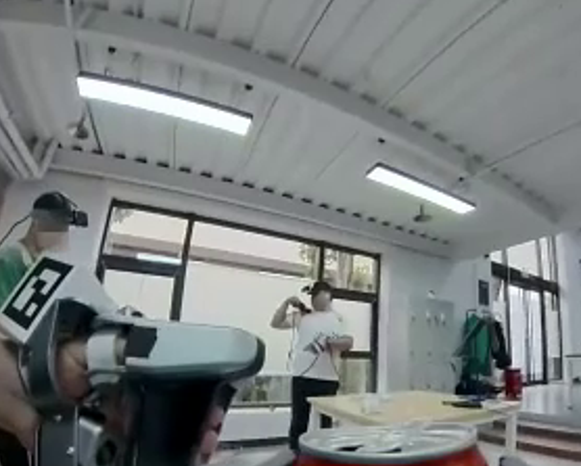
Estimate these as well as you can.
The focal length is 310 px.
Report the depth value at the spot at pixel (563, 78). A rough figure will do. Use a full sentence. In this image, the depth of the spot at pixel (563, 78) is roughly 63 inches.
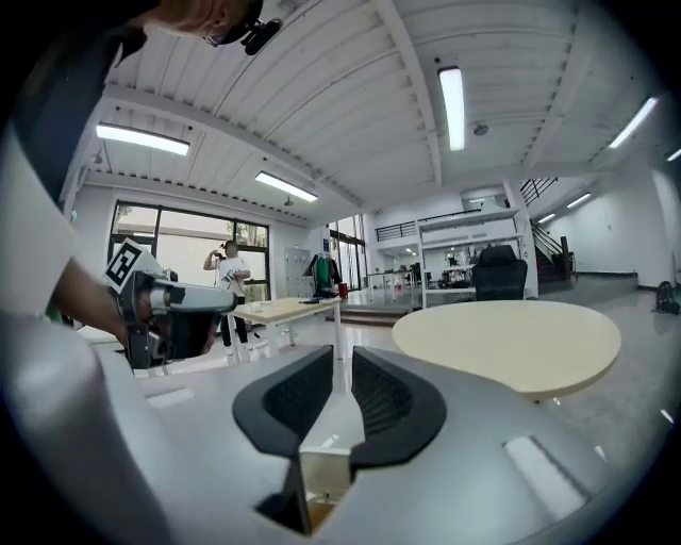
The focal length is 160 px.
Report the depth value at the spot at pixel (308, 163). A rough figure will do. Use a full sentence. In this image, the depth of the spot at pixel (308, 163) is roughly 93 inches.
